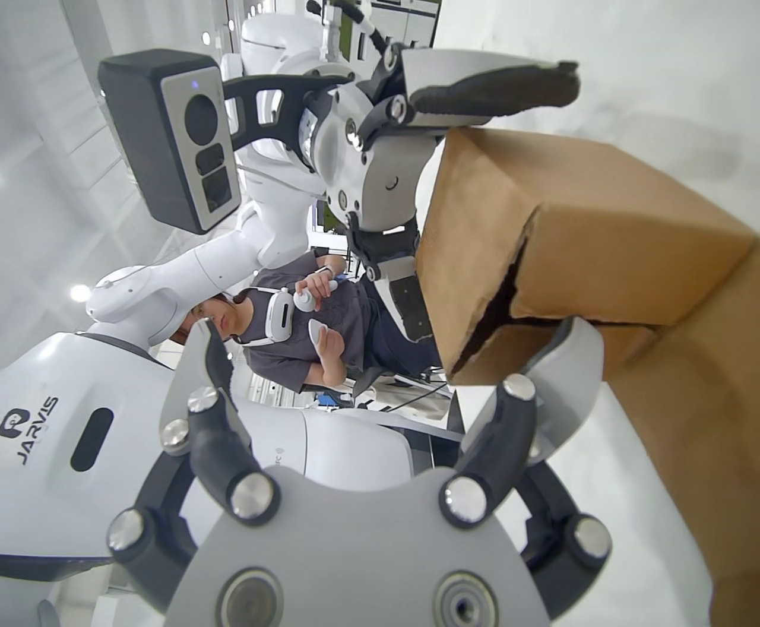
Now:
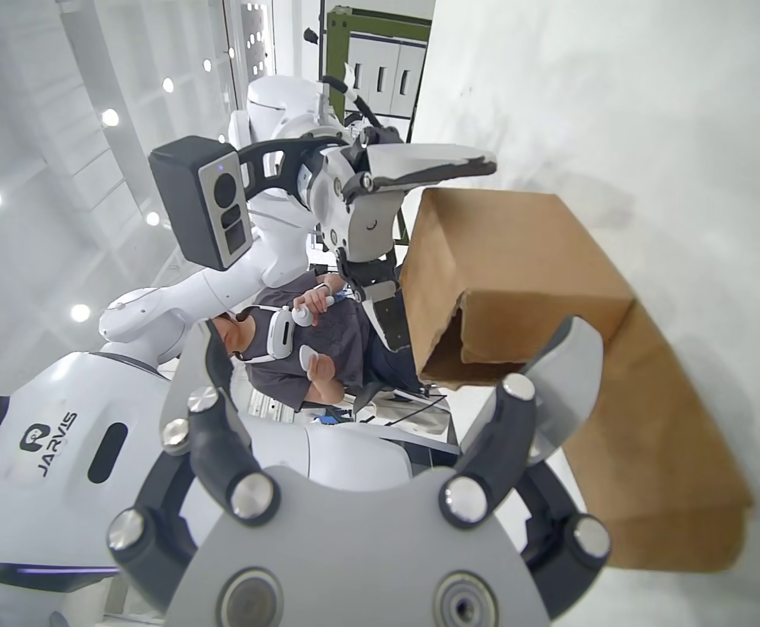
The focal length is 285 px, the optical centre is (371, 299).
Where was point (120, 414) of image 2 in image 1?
[105, 399]
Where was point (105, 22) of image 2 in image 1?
out of view
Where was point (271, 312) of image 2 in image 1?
[269, 294]
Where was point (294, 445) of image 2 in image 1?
[291, 432]
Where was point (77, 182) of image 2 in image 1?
[73, 160]
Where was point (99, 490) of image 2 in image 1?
[83, 479]
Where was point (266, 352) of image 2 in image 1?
[264, 335]
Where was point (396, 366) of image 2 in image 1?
[396, 351]
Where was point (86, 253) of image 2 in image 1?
[85, 233]
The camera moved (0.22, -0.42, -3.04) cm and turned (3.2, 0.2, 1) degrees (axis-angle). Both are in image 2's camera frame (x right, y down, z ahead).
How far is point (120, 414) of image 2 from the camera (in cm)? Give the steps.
In image 1: (105, 399)
Lens distortion: too large to triangulate
Depth by eye: about 34.6 cm
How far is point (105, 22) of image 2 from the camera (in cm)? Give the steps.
In image 1: out of view, so can't triangulate
Depth by eye: about 330.9 cm
